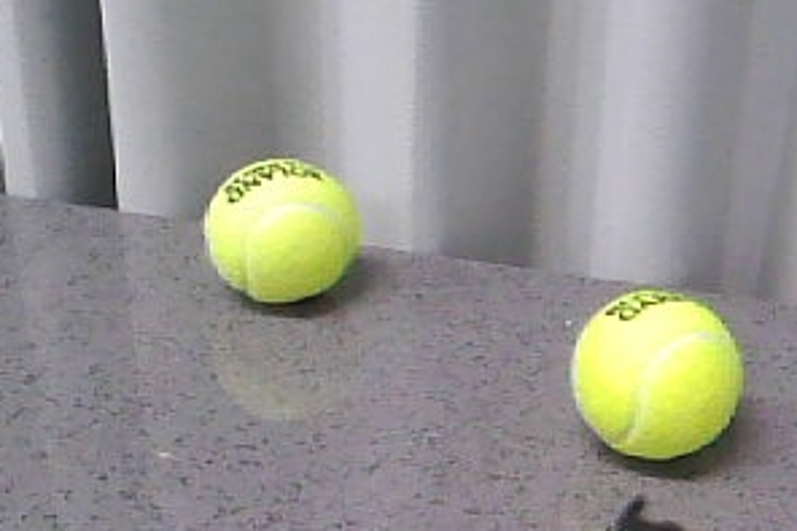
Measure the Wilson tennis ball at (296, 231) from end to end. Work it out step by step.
Actual size ≈ 6.8 cm
Opposite edges: (205, 231), (359, 231)
Size in pixels = 359 - 205 = 154 px
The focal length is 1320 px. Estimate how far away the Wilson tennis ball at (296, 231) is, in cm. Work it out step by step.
Distance from the camera = focal length · actual size / size in pixels = 1320 · 6.8 / 154 = 58.3 cm
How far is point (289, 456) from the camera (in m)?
0.52
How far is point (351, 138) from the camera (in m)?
0.69
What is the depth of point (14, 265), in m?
0.64
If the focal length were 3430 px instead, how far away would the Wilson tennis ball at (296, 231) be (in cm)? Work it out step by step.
Distance from the camera = focal length · actual size / size in pixels = 3430 · 6.8 / 154 = 151.5 cm
